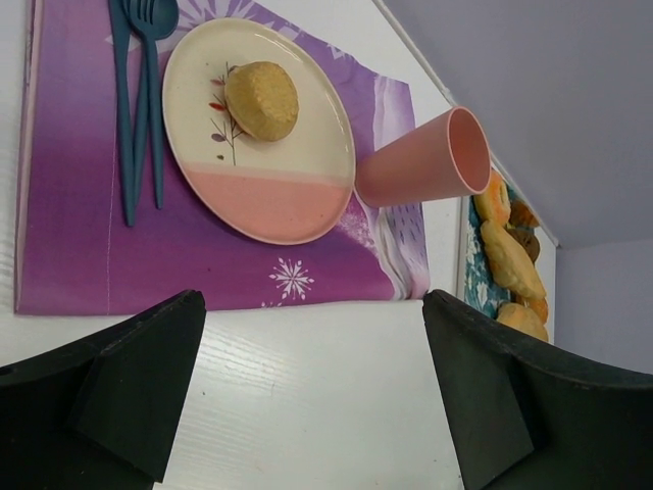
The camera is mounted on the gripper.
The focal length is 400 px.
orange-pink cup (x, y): (418, 168)
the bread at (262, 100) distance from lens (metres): 0.316
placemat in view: yes
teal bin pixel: not in view
